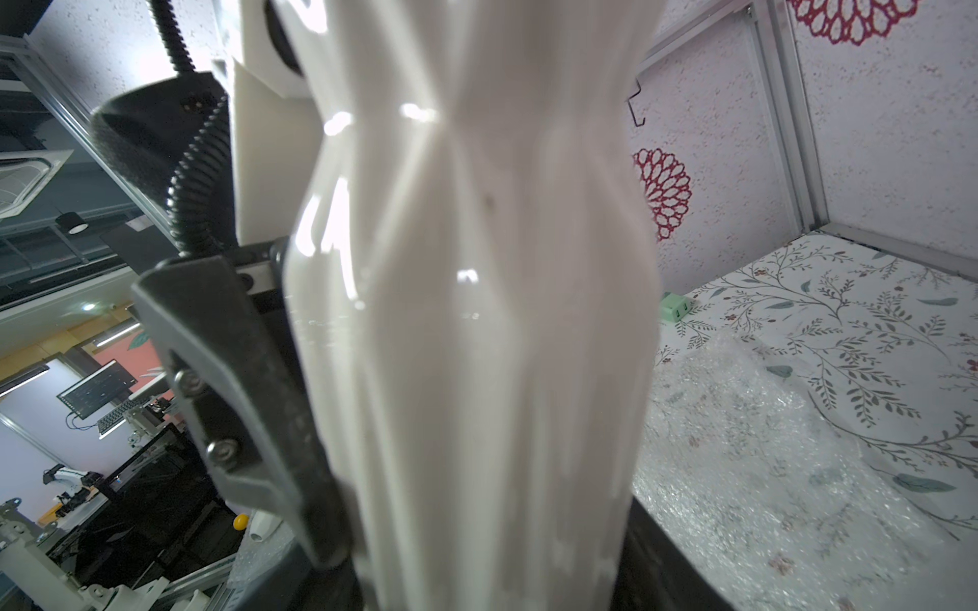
On which side, left or right, of the fingers is the bubble wrap at [762, 493]?
Answer:
Right.
Is the bubble wrap at [762, 493] beyond where the jaws end up after a 30 cm advance along their pointing direction?
Answer:
Nope.
